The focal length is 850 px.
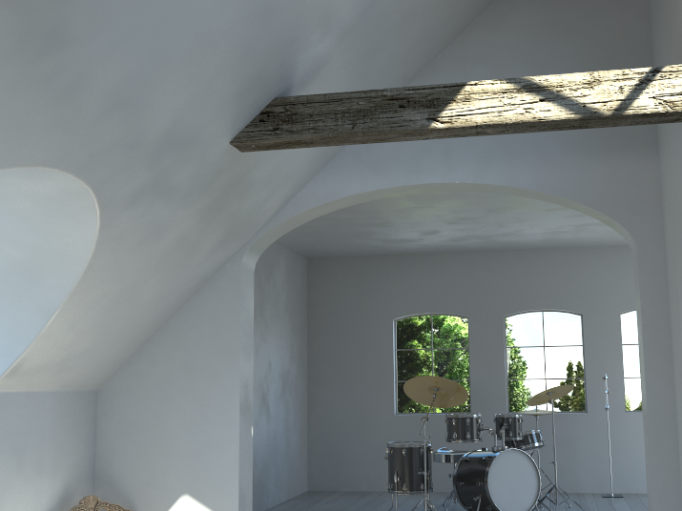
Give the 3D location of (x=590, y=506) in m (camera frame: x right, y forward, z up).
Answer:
(2.62, 8.76, -2.64)

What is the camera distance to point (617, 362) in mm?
9949

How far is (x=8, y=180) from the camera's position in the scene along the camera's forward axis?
12.6ft

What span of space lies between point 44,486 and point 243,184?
7.19ft

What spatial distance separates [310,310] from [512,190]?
19.0 feet

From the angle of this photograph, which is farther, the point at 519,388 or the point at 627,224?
the point at 519,388

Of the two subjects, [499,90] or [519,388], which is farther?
[519,388]

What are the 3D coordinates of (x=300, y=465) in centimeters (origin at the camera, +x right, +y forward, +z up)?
(-49, 1039, -257)

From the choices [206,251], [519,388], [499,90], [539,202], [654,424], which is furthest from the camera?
[519,388]

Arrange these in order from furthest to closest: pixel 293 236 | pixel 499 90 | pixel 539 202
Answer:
pixel 293 236, pixel 539 202, pixel 499 90

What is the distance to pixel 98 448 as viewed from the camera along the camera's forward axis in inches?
228

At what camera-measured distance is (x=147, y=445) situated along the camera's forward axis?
5.72 m

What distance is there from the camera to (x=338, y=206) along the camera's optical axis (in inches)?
229

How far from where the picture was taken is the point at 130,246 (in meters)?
4.62

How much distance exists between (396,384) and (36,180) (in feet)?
24.2

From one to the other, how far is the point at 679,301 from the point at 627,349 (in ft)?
18.7

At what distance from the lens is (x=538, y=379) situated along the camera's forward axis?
33.6 feet

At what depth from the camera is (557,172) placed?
533 cm

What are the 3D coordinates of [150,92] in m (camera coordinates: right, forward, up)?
(-0.82, 3.69, 0.70)

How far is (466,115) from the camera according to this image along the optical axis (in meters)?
4.23

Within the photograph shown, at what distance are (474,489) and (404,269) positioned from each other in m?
3.51

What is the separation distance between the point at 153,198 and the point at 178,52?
1.01 metres

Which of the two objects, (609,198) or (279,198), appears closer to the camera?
(609,198)
